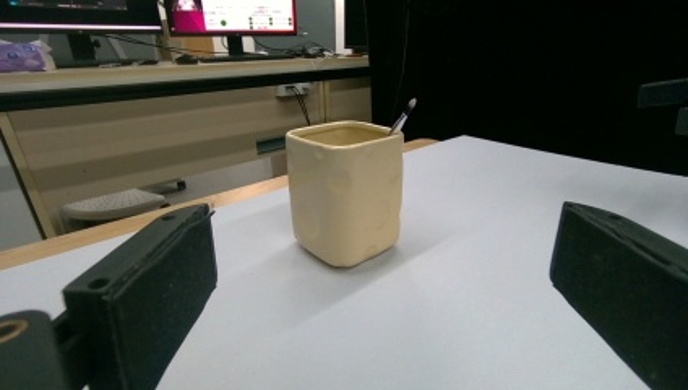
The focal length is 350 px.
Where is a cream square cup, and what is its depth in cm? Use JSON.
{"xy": [344, 158], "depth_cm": 25.8}
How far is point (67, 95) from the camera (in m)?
0.857
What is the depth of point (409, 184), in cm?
48.5
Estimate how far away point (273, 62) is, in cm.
133.9
